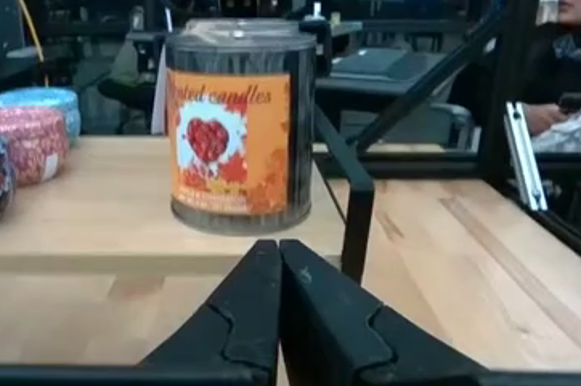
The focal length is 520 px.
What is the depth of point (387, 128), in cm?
73.6
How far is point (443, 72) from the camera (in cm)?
71.0
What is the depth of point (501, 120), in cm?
72.1
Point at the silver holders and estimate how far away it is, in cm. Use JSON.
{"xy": [241, 124], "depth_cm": 23.8}
